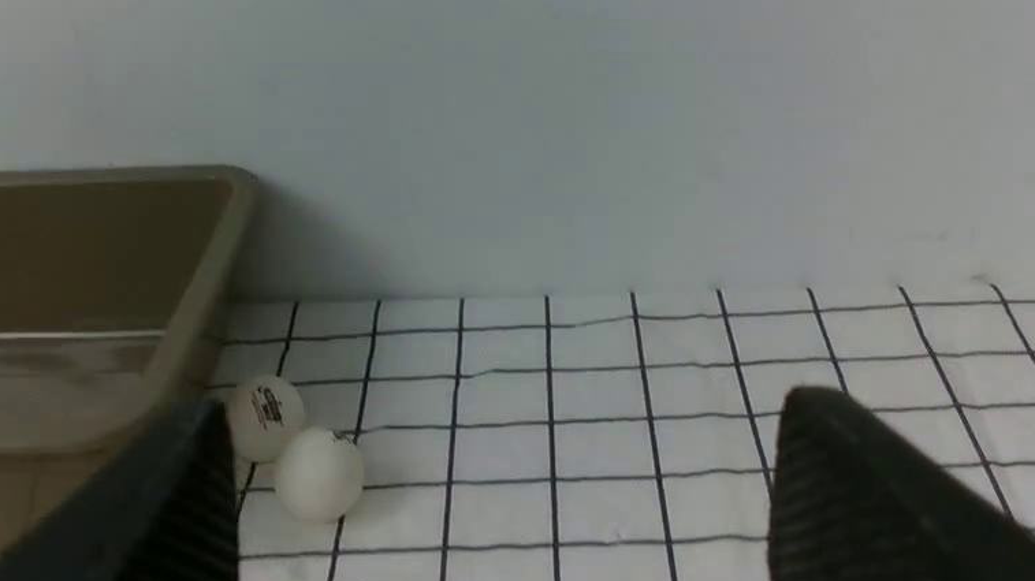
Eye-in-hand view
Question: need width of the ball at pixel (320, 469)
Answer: I'd put it at 39 millimetres.

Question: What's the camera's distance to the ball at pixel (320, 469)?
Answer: It's roughly 540 millimetres from the lens.

